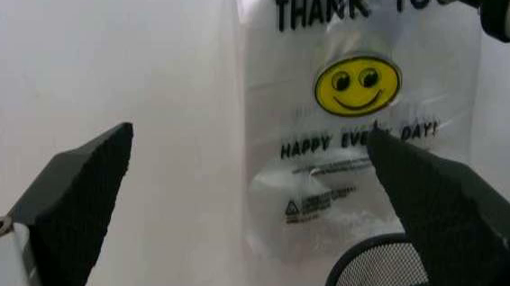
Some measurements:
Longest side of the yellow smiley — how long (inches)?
The longest visible dimension of the yellow smiley is 4.5 in.
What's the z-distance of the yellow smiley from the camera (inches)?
The yellow smiley is at a depth of 15.1 in.
